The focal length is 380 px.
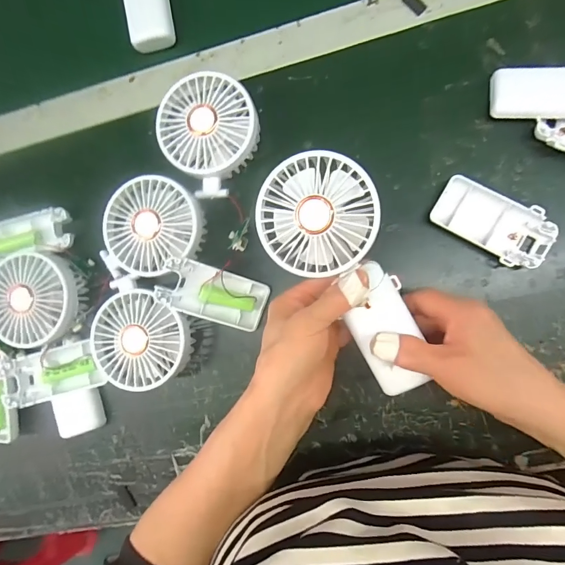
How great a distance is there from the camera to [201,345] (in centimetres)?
36.8

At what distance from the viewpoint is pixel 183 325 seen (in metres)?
0.33

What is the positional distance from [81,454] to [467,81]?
19.92 inches

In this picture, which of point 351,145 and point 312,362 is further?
point 351,145

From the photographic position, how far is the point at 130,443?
14.78 inches

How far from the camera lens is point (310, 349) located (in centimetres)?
25.0

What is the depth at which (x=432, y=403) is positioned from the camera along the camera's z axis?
1.067 feet

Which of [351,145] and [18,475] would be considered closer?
[351,145]

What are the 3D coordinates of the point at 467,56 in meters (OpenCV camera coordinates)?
(0.163, -0.199, 0.330)

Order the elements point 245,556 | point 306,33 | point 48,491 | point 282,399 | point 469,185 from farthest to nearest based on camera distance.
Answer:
point 48,491
point 306,33
point 469,185
point 282,399
point 245,556

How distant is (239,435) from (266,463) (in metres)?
0.03

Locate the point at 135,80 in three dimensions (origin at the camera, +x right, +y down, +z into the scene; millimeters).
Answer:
(-148, -205, 388)

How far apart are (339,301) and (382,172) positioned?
14.7 centimetres

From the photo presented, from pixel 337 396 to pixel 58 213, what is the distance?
1.058ft

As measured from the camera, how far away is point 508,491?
223 mm

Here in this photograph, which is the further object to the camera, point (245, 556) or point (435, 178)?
point (435, 178)

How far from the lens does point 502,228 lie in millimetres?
313

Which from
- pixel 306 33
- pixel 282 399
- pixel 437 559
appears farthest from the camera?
pixel 306 33

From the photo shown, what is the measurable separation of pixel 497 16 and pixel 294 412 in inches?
14.76

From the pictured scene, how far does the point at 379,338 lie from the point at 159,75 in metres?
0.33

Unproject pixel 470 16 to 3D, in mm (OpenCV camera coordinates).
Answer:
(165, -234, 330)

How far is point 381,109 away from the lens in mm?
340

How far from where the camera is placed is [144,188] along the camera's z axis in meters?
0.33
